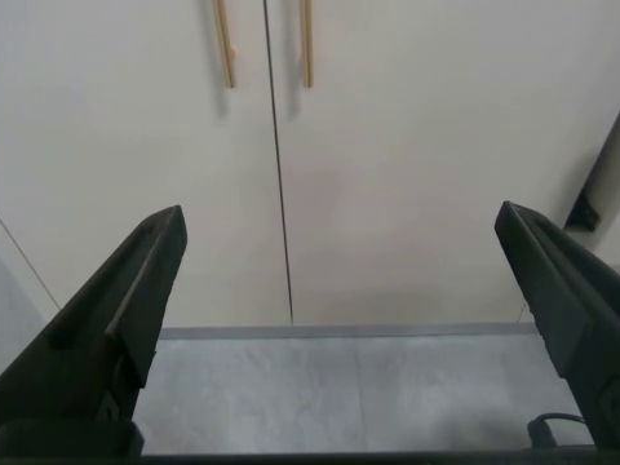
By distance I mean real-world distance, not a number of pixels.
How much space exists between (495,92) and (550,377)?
0.569 m

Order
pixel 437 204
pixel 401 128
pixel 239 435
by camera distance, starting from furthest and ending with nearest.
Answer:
1. pixel 239 435
2. pixel 437 204
3. pixel 401 128

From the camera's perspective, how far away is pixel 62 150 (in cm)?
48.2

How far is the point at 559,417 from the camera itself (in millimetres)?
682

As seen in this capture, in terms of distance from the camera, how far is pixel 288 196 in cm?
52.6

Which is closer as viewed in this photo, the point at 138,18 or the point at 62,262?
the point at 138,18

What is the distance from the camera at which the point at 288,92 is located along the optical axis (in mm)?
438

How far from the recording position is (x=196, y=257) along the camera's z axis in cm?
59.3

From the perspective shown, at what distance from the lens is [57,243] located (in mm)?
576

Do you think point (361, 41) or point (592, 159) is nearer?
point (361, 41)

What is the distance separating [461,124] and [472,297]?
31.4 cm

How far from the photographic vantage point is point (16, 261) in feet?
1.943

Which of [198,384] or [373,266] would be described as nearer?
[373,266]

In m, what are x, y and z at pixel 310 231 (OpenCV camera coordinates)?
(0.001, -0.001, 0.564)

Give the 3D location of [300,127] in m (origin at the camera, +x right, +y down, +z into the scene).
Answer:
(-0.011, -0.116, 0.464)

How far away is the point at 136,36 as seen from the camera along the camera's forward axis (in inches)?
15.76

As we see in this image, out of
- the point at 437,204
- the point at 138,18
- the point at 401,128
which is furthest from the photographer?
the point at 437,204

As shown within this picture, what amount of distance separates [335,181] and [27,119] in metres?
0.349

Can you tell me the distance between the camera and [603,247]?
594 millimetres

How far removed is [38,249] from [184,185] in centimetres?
25.1

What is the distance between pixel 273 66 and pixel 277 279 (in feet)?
1.026

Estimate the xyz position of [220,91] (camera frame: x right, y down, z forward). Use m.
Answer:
(-0.093, -0.147, 0.436)

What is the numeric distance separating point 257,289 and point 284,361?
0.203 metres
